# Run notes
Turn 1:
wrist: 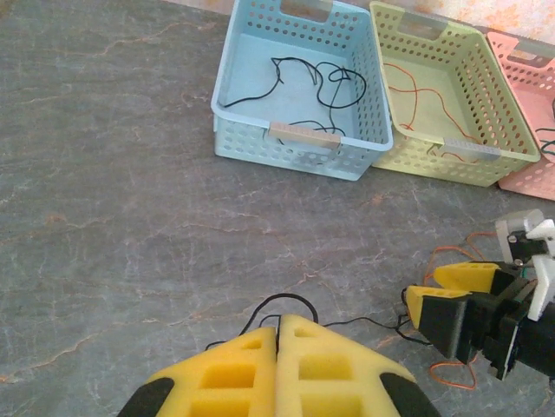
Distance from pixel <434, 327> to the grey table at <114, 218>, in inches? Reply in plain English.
Around 13.1 in, point to point.

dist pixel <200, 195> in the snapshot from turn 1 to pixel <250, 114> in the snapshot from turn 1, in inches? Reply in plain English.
The distance is about 5.9 in.

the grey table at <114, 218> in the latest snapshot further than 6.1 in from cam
yes

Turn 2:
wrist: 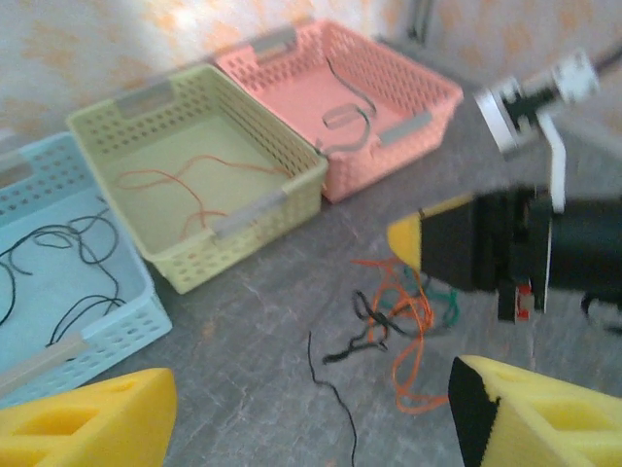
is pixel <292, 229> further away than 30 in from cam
no

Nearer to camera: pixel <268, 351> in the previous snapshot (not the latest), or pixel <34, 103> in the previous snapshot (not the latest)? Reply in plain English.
Pixel <268, 351> in the previous snapshot (not the latest) sits closer.

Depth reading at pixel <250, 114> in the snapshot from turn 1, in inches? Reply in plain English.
Pixel <250, 114> in the snapshot from turn 1 sits about 18.8 in away.

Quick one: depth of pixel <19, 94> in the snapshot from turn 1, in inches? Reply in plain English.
I'd say 16.5 in.

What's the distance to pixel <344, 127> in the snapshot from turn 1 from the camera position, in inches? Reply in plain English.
Roughly 19.7 in from the viewpoint.

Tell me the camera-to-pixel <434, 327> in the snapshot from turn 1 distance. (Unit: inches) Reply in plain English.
Looks like 11.7 in.

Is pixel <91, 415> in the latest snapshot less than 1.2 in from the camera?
no

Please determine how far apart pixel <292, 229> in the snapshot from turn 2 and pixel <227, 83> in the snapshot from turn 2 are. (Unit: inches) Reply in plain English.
That's roughly 9.1 in.

